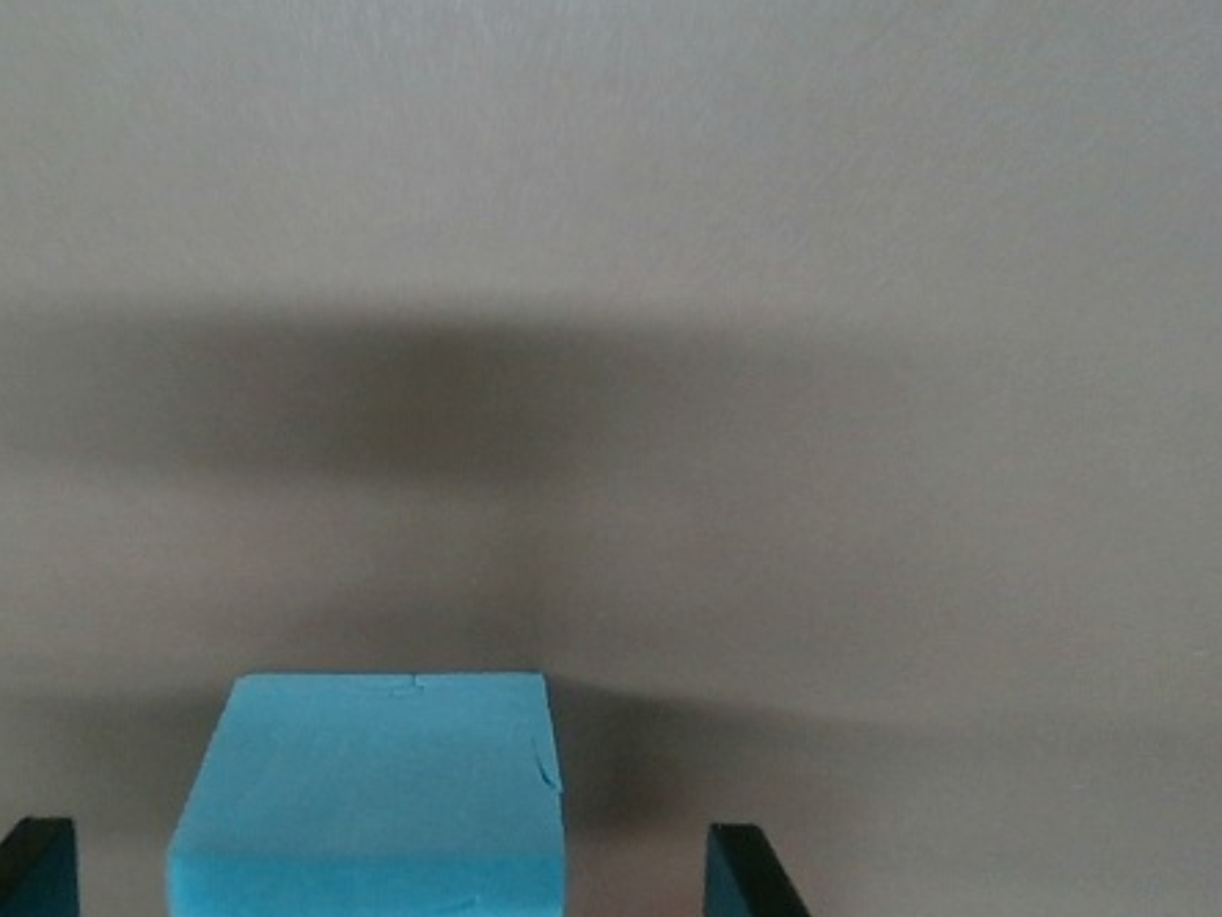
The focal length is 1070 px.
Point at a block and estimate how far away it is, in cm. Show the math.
Position in the image: (364, 866)
Endpoints: (169, 883), (562, 883)
Apparent span = 562 - 169 = 393 px
Physical span ≈ 5.9 cm
Distance = focal length * physical span / apparent span = 1070 * 5.9 / 393 = 16.1 cm
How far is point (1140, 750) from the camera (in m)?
0.223
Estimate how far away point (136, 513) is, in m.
0.206
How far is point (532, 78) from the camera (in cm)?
18.4
